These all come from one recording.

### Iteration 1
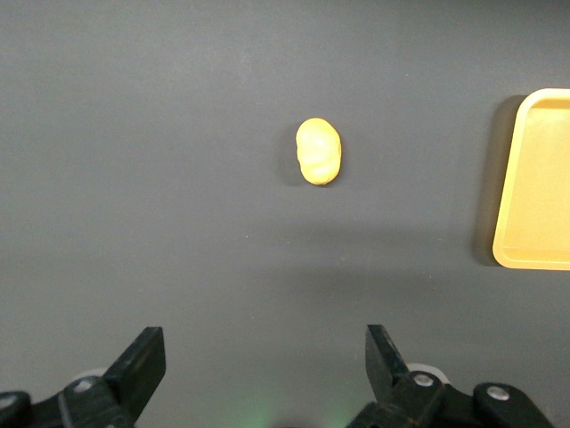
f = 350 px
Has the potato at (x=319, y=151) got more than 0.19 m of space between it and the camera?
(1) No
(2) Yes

(2)


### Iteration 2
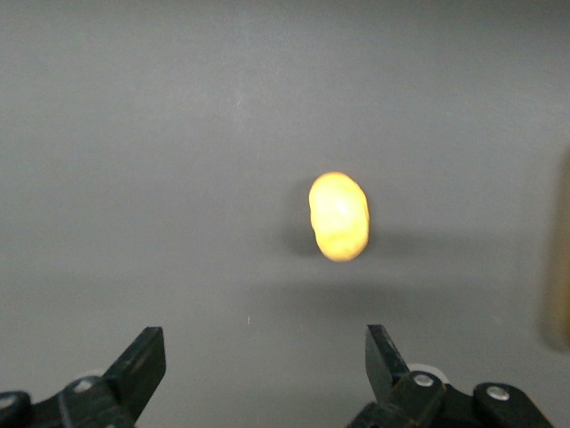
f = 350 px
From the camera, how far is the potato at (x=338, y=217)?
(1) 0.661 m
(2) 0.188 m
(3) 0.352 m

(3)


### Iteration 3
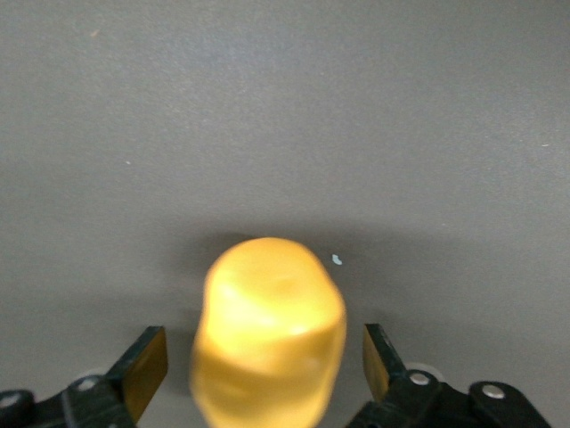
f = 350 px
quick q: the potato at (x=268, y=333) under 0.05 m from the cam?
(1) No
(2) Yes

(1)

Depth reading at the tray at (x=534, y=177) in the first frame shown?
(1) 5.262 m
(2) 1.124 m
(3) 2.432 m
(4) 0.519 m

(4)

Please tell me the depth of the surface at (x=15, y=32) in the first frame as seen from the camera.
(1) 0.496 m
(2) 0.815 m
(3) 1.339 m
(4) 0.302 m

(1)

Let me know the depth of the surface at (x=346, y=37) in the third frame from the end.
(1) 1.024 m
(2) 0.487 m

(2)

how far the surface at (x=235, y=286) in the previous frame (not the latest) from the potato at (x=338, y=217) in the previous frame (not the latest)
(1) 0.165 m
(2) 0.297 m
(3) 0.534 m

(1)

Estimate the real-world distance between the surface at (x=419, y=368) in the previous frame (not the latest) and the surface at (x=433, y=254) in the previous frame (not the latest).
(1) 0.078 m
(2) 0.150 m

(2)

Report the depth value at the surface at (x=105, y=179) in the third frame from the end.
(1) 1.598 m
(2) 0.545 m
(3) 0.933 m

(2)

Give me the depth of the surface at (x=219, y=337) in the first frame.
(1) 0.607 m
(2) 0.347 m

(1)

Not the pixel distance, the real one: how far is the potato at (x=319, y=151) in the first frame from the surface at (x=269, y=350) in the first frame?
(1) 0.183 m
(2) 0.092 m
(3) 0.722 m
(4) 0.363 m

(4)

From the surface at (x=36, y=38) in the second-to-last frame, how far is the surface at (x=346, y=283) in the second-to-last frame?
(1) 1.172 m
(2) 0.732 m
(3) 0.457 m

(3)

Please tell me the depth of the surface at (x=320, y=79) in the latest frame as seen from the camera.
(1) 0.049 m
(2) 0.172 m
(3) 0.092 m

(2)

